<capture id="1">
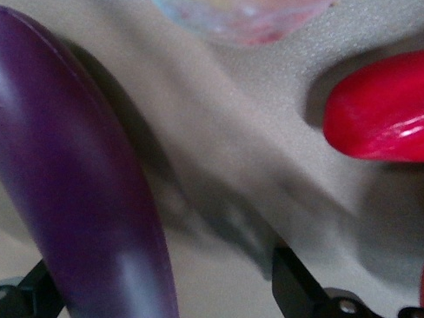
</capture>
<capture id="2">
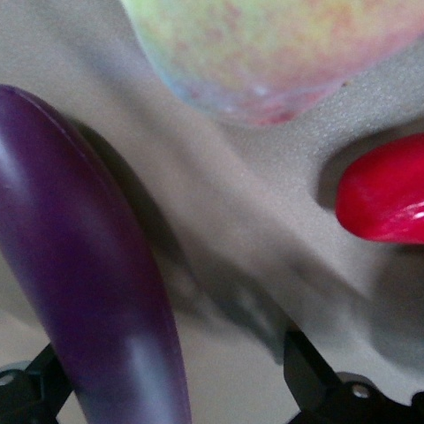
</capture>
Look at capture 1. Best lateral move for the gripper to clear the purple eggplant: right.
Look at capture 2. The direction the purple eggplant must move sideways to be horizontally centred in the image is right.
